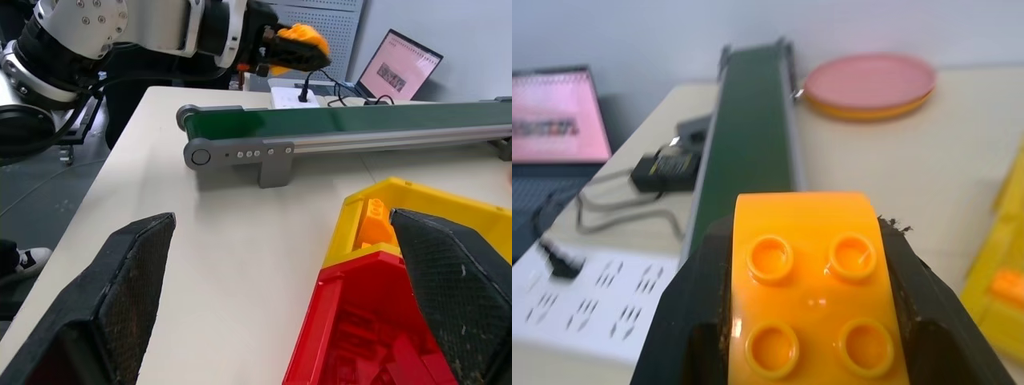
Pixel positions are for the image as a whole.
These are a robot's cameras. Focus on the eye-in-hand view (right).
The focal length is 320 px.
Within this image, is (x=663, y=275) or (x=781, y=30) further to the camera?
(x=781, y=30)

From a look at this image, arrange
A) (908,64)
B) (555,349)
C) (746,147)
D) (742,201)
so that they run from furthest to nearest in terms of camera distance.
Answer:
1. (908,64)
2. (746,147)
3. (555,349)
4. (742,201)

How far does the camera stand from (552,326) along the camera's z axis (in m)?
0.26

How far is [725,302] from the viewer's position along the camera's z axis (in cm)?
6.3

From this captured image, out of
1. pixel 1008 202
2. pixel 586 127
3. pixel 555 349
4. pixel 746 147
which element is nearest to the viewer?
pixel 1008 202

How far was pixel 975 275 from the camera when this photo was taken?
0.20m

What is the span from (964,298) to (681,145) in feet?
1.22

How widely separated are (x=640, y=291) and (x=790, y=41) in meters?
0.52

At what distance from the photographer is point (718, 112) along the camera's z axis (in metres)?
0.42

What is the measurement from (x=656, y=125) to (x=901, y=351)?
58.2cm

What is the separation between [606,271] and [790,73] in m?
0.41

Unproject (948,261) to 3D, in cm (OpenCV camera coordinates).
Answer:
(15.4, 5.8, 26.8)

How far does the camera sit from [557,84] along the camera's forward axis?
2.556 ft

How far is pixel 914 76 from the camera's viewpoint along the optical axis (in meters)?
0.50

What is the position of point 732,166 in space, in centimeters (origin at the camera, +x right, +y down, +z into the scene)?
(-3.5, -2.6, 31.2)

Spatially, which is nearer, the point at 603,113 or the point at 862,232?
the point at 862,232

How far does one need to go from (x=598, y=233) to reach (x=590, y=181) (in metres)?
0.13

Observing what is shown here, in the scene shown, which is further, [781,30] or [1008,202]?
[781,30]

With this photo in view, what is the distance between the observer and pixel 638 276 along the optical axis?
0.29 m

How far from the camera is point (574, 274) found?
294 mm

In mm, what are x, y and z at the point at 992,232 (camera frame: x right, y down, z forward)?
(138, 24, 192)

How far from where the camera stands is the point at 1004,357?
0.631 ft
